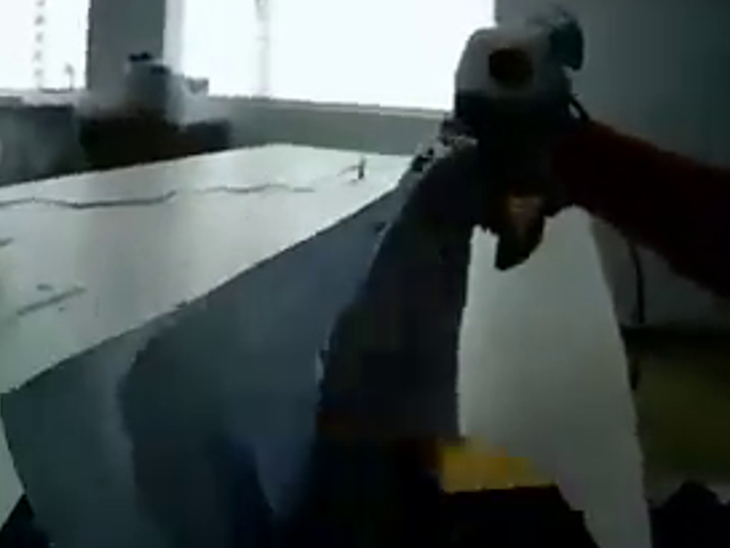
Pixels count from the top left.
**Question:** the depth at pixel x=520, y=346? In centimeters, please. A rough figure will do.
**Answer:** Approx. 54 centimeters

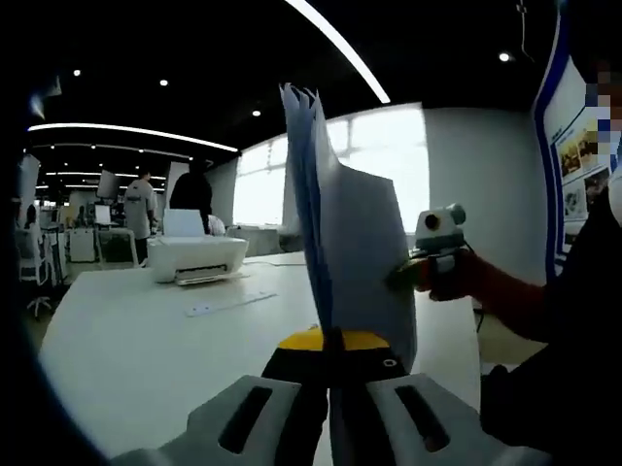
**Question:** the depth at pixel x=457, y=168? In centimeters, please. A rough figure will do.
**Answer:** Approx. 205 centimeters

